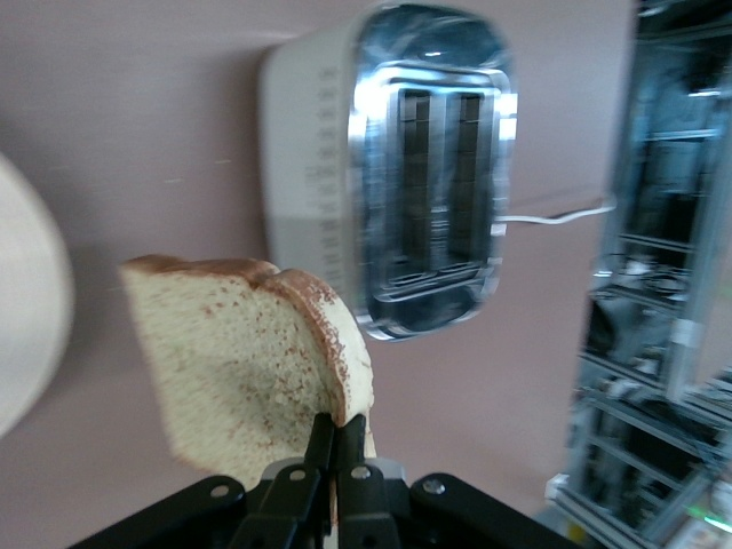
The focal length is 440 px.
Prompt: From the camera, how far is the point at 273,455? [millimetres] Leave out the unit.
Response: 184

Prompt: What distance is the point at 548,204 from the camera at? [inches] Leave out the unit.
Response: 28.6

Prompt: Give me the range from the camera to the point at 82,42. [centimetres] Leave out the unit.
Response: 33.8

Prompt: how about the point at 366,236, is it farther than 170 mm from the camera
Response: yes

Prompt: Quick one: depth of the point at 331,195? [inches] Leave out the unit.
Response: 12.8

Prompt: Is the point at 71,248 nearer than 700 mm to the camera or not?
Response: yes

